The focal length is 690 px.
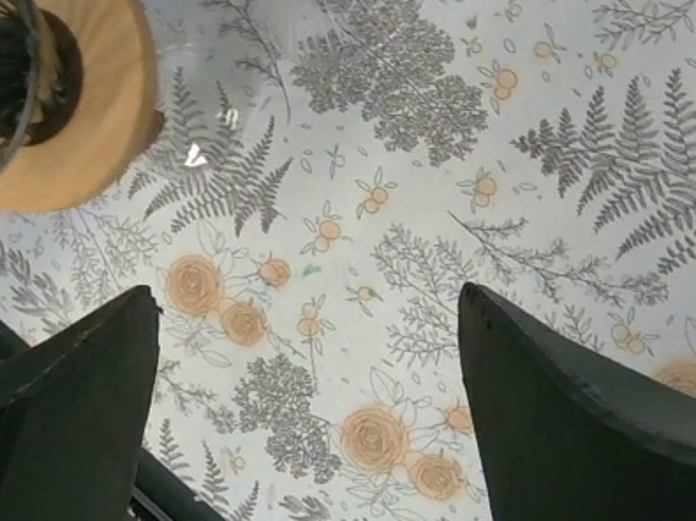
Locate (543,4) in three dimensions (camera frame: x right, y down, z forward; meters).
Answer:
(0.106, -0.139, 0.370)

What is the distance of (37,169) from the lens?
0.293 meters

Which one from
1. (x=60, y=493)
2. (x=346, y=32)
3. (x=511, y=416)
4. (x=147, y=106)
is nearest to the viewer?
(x=60, y=493)

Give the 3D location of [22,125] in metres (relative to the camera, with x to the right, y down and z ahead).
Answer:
(-0.120, -0.049, 0.244)

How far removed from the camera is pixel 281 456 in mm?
439

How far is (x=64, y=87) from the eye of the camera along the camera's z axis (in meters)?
0.284

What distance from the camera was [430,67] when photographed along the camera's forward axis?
389 mm

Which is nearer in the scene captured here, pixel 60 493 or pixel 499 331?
pixel 60 493

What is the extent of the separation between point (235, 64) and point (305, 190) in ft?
0.299

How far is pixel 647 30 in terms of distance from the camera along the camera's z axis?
358 millimetres

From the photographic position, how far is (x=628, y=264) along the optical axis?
374 mm

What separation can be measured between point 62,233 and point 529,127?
312 mm

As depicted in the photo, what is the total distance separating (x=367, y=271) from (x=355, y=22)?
0.147m

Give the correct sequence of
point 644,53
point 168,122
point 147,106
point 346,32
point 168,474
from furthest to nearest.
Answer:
point 168,474 > point 168,122 > point 346,32 > point 644,53 > point 147,106

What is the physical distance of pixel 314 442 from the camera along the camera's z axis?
43.2 centimetres

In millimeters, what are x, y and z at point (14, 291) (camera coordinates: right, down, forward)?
(-237, 22, 480)

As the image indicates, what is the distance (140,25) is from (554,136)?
22.3cm

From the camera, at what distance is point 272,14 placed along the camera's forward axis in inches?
16.11

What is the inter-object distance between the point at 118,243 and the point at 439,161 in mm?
218

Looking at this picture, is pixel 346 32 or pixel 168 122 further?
pixel 168 122

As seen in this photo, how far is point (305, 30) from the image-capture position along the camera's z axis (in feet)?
1.328

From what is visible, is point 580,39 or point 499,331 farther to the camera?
point 580,39

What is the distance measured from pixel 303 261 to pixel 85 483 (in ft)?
1.052
